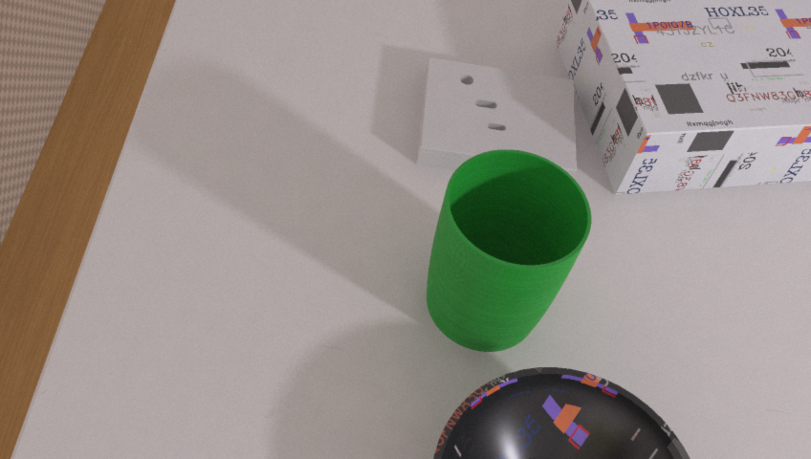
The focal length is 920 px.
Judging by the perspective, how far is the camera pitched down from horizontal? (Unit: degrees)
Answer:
53
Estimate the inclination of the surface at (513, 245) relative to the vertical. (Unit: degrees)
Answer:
5
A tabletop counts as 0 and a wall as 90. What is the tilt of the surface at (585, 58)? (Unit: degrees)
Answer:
90
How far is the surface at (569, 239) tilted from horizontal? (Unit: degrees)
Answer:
89
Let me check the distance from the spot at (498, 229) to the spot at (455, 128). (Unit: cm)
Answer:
7.5
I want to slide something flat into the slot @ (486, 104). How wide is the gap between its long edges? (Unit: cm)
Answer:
0.5
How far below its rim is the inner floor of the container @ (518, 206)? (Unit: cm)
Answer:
7.7
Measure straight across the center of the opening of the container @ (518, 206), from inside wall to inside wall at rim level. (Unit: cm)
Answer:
6.1
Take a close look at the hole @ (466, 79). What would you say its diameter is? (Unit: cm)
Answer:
0.8
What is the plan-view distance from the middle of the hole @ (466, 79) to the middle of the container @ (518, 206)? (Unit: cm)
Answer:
14.0
